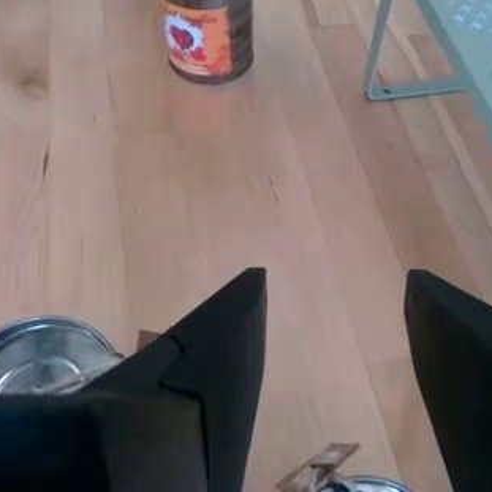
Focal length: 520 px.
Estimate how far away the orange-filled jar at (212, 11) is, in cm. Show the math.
Physical span ≈ 6.8 cm
Edges: (162, 11), (250, 11)
Apparent span = 250 - 162 = 88 px
Depth = focal length * physical span / apparent span = 520 * 6.8 / 88 = 40.2 cm
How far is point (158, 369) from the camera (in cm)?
6.3
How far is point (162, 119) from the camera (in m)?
0.420
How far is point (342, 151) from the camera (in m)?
0.419
